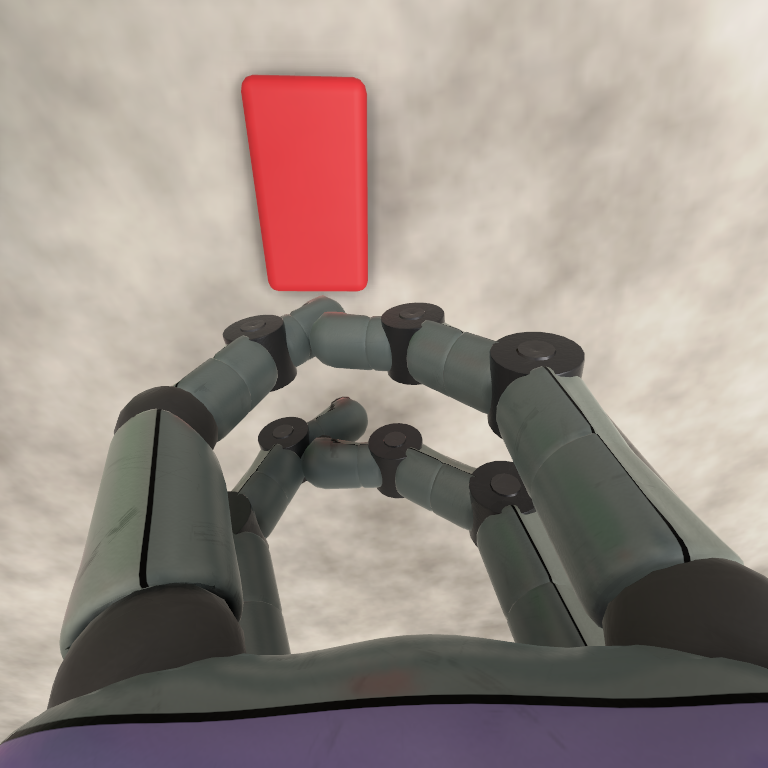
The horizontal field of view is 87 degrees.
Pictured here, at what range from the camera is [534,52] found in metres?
0.26

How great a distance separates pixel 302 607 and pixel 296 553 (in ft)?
0.43

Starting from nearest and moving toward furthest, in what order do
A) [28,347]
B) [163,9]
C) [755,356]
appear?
1. [163,9]
2. [28,347]
3. [755,356]

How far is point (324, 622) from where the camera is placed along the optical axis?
62.9 cm

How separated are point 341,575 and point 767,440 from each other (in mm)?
539

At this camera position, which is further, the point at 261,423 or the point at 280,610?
the point at 261,423

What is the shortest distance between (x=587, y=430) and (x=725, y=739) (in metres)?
0.04

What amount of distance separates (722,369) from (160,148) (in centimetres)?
52.3

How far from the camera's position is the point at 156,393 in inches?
3.24

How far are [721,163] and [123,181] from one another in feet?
1.43

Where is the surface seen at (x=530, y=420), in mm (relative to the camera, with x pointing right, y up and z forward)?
(24, -6, 66)

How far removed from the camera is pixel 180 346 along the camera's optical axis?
1.192ft

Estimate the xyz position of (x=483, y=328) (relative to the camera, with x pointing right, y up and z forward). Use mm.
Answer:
(89, 50, 365)

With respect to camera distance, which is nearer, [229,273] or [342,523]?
[229,273]

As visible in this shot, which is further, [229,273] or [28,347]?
[28,347]

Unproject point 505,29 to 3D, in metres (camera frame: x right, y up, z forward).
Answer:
(0.076, 0.221, 0.253)

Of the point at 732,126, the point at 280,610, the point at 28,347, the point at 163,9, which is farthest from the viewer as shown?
the point at 28,347

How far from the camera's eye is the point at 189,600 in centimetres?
4.6

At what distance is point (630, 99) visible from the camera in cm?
27.5

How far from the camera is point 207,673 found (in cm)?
3.7

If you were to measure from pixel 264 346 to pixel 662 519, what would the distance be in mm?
88

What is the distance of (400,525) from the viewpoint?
0.51 m

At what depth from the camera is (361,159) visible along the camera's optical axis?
274 mm
